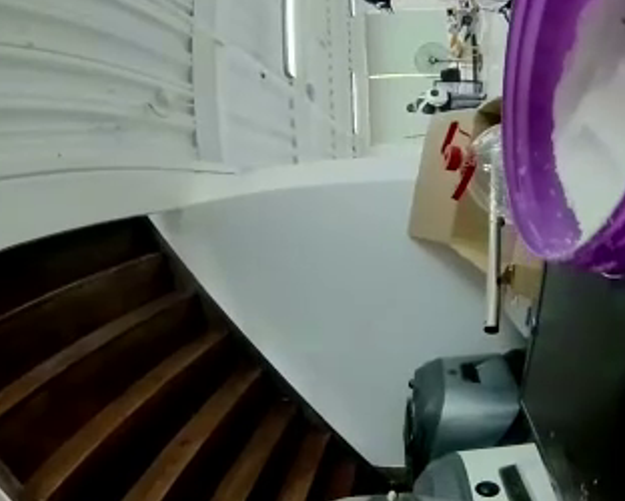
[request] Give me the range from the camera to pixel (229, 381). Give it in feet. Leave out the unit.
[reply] 4.9
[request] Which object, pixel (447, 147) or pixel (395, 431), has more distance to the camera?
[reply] pixel (395, 431)
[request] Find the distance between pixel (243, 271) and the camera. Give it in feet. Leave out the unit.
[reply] 5.5
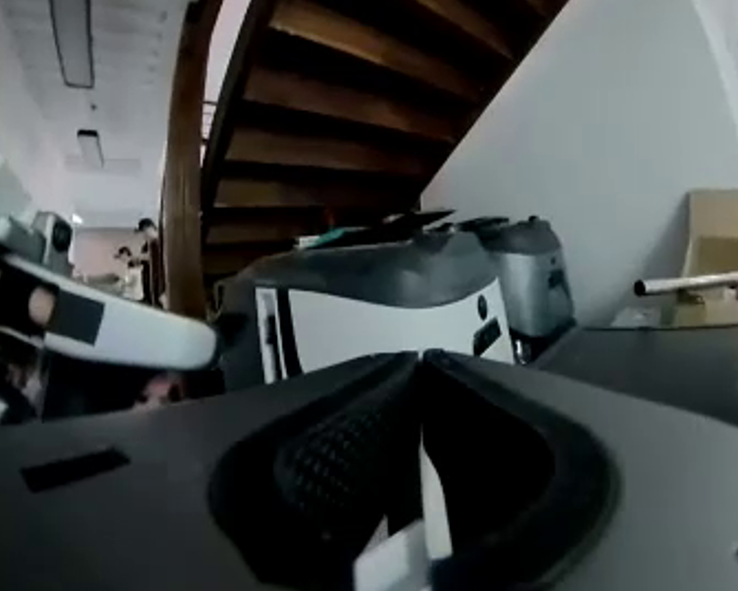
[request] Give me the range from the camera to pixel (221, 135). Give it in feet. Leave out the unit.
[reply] 3.8
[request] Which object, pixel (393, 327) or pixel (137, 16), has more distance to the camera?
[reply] pixel (137, 16)
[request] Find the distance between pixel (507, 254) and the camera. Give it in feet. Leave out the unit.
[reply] 3.6
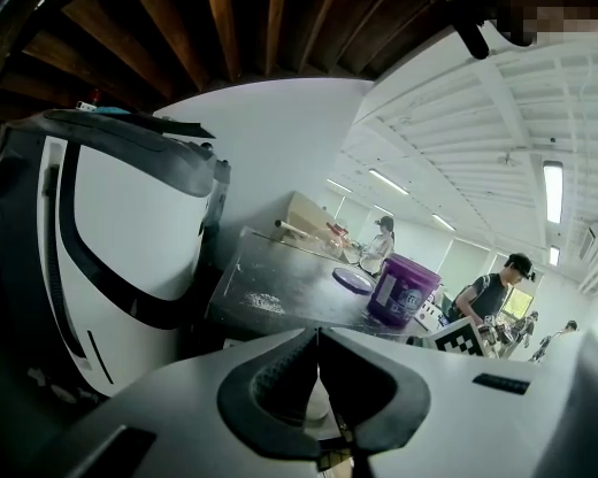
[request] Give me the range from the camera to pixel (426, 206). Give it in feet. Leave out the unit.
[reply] 14.2
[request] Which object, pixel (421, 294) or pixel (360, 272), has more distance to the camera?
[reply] pixel (360, 272)
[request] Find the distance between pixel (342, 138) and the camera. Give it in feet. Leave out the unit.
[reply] 5.1
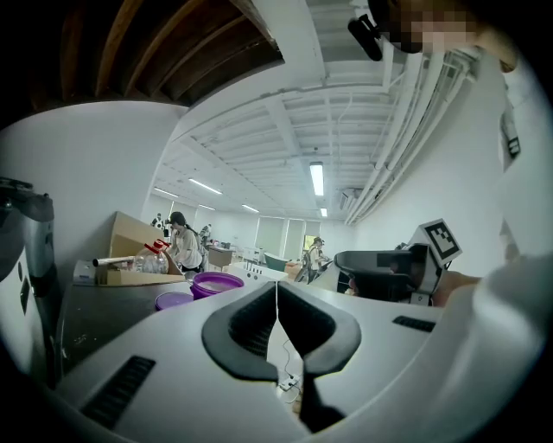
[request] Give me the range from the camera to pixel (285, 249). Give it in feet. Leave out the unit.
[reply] 15.2
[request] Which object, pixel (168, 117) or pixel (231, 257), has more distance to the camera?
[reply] pixel (231, 257)
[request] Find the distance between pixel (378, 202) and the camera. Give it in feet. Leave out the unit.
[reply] 8.1
